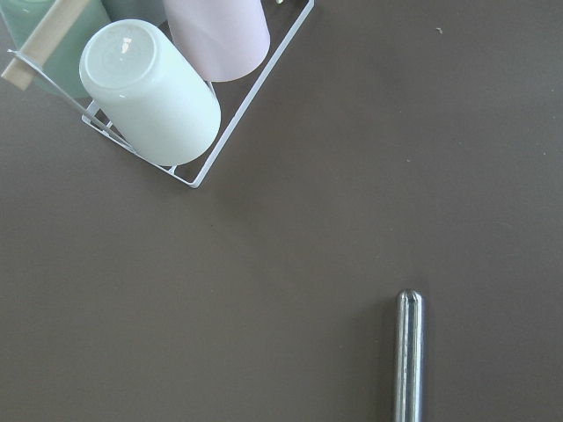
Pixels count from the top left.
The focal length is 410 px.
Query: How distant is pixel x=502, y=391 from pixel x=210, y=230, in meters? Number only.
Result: 0.292
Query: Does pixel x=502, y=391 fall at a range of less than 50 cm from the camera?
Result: Yes
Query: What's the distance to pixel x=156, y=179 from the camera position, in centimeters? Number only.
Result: 39.5
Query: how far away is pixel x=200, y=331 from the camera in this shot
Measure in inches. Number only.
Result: 14.6
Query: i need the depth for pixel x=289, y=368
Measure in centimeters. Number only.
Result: 36.1
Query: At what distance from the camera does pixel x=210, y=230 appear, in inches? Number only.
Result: 15.1
